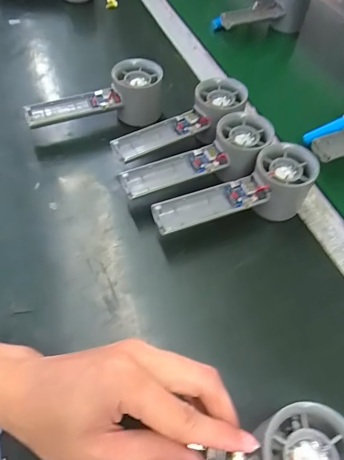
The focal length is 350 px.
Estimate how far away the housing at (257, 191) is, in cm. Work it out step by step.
Endpoints: (161, 236), (316, 157)
True span ≈ 16.9 cm
Apparent span = √((316 − 161)² + (236 − 157)²) = 174 px
Distance from the camera = focal length × true span ÷ apparent span = 350 × 16.9 ÷ 174 = 34.0 cm
